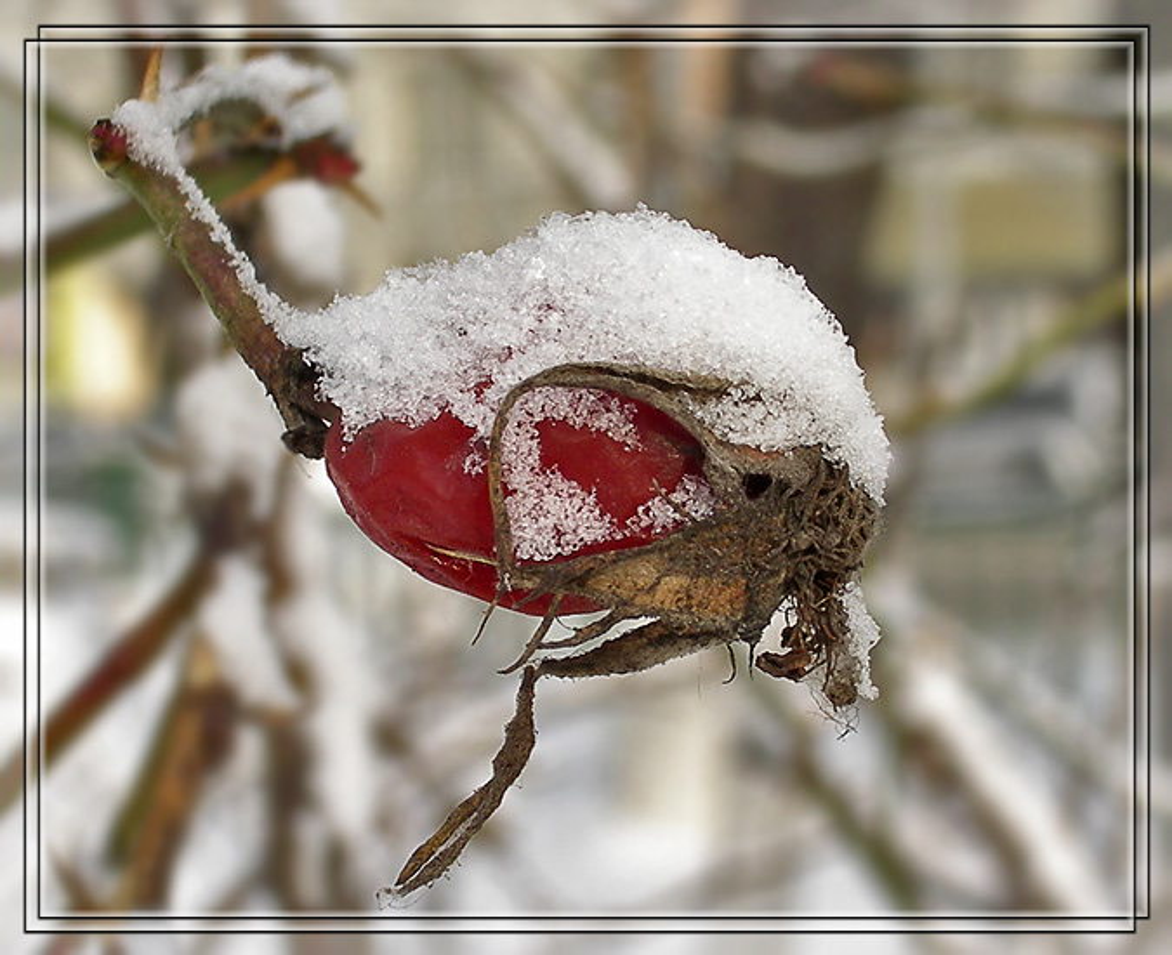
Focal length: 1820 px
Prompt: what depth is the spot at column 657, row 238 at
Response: 0.078 metres.

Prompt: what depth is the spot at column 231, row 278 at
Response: 0.079 metres.

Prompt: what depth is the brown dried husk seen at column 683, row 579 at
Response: 0.078 metres.

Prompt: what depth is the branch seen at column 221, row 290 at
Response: 0.079 metres.

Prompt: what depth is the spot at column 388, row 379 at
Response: 0.078 metres.

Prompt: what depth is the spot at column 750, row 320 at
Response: 0.077 metres.

